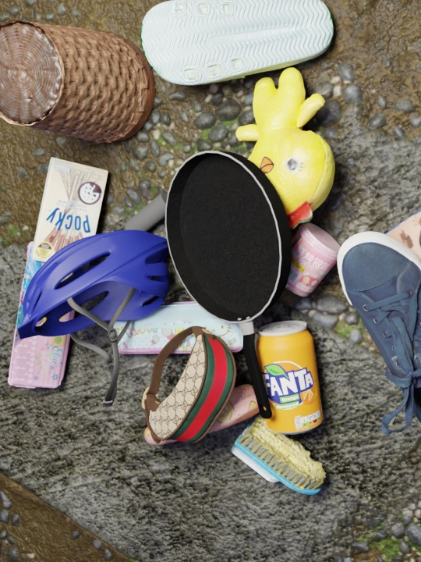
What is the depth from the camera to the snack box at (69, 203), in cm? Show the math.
Edge pixels: (65, 160), (43, 262)
Actual span parallel to the image plane ≈ 15.1 cm
Span in pixels = √((65 - 43)² + (262 - 160)²) = 104 px
Focal length ≈ 720 px
Distance = focal length × actual span / span in pixels = 720 × 15.1 / 104 = 104.5 cm
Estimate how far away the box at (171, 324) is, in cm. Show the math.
Edge pixels: (119, 341), (243, 339)
Actual span parallel to the image plane ≈ 18.1 cm
Span in pixels = √((243 - 119)² + (341 - 339)²) = 124 px
Distance = focal length × actual span / span in pixels = 720 × 18.1 / 124 = 105.1 cm
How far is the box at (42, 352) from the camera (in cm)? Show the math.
Edge pixels: (33, 241), (11, 385)
Actual span parallel to the image plane ≈ 22.8 cm
Span in pixels = √((33 - 11)² + (385 - 241)²) = 146 px
Distance = focal length × actual span / span in pixels = 720 × 22.8 / 146 = 112.4 cm
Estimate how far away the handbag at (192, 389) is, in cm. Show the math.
Edge pixels: (191, 326), (191, 442)
Actual span parallel to the image plane ≈ 15.8 cm
Span in pixels = 442 - 326 = 116 px
Distance = focal length × actual span / span in pixels = 720 × 15.8 / 116 = 98.1 cm
